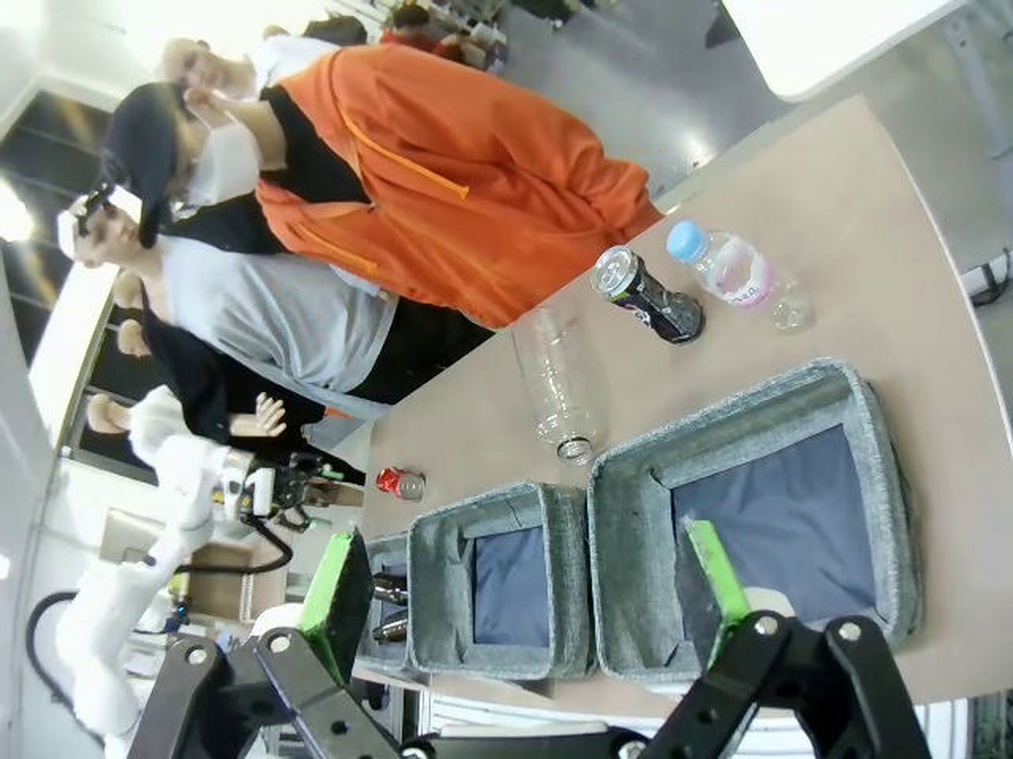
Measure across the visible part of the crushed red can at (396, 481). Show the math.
Physical size: about 9.1 cm
Opposite edges: (376, 477), (423, 488)
Size in the image = sqrt((423 - 376)^2 + (488 - 477)^2) = 48 px
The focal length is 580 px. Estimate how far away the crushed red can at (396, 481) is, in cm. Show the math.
Distance = focal length * physical size / size in the image = 580 * 9.1 / 48 = 110.0 cm
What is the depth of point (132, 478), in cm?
463.2
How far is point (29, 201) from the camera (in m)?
3.68
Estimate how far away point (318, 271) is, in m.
1.24
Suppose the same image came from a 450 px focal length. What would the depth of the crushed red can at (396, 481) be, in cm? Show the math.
Distance = focal length * physical size / size in the image = 450 * 9.1 / 48 = 85.3 cm
